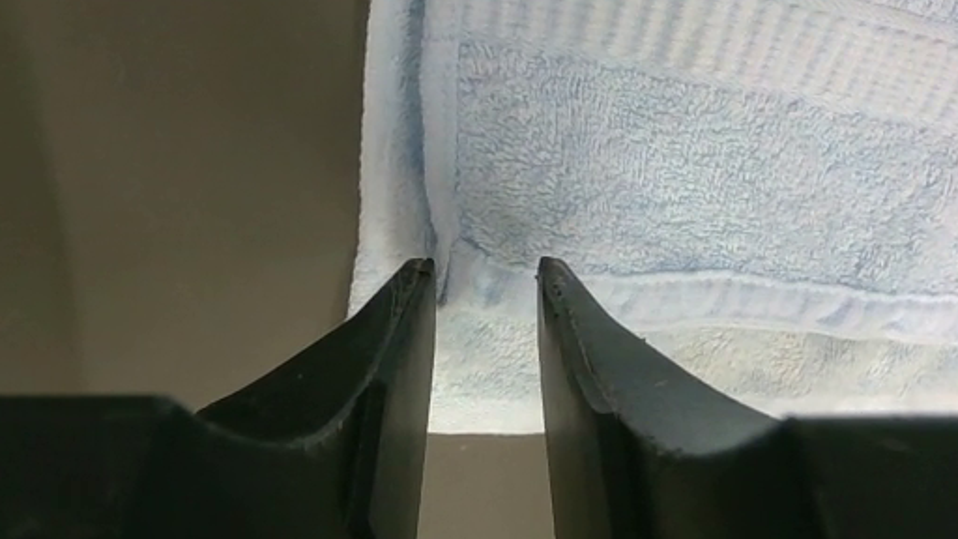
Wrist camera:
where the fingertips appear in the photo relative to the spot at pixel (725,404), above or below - above
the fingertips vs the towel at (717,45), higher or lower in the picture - lower
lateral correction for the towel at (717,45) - right
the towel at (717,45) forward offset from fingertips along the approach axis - 4.0 cm
